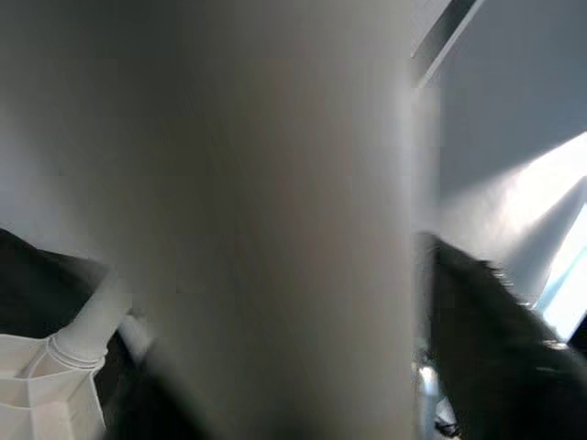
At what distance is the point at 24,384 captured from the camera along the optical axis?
31.8cm

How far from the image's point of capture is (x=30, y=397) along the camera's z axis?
0.319 metres

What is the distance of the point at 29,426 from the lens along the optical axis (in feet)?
0.984

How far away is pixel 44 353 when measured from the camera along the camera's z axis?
35.3 centimetres

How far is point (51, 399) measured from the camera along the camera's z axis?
0.347m
